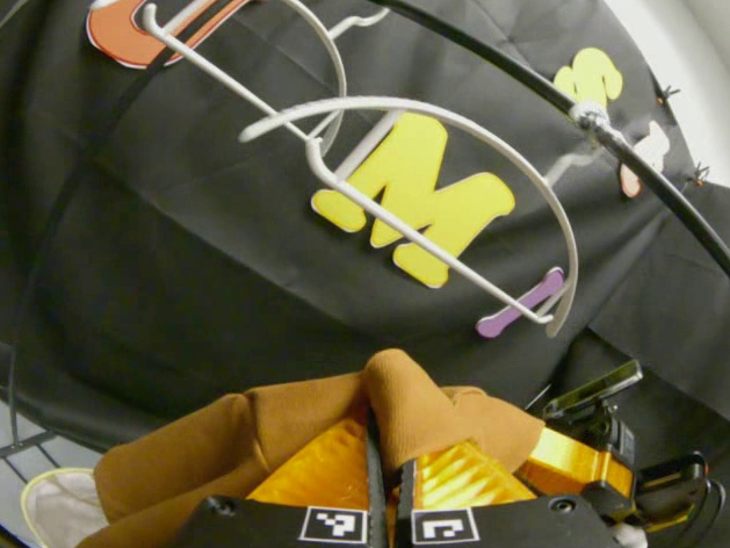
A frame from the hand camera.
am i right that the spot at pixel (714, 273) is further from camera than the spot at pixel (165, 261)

yep

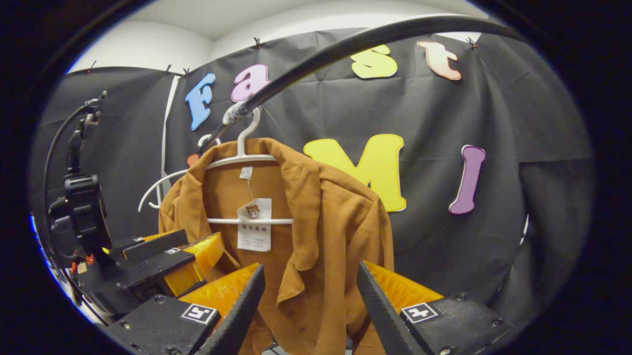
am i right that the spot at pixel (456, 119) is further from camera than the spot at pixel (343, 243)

yep

